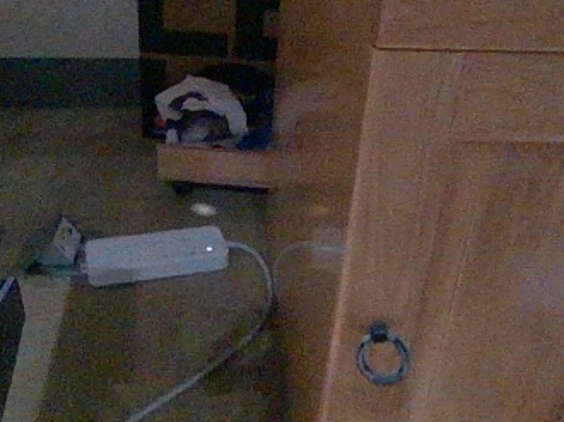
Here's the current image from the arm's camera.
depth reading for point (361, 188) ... 48.2 centimeters
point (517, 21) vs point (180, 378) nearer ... Point (517, 21)
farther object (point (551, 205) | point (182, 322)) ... Point (182, 322)
